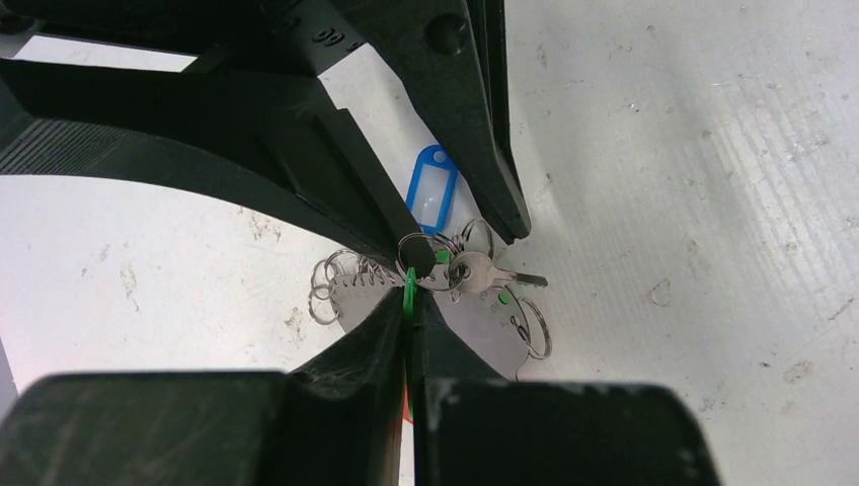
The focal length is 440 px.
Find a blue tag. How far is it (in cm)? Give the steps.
Pixel: (430, 197)
Edge pixels: (410, 183), (452, 194)
Span in pixels = √((452 - 410)² + (194 - 183)²) = 43 px
Physical span ≈ 2.4 cm
Distance from the camera = focal length · physical span / span in pixels = 440 · 2.4 / 43 = 24.6 cm
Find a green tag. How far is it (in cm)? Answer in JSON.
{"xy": [410, 287], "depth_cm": 13.2}
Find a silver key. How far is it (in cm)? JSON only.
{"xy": [489, 274], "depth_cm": 16.0}
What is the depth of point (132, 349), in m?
0.344
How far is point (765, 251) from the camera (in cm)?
17.9
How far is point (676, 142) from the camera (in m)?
0.187
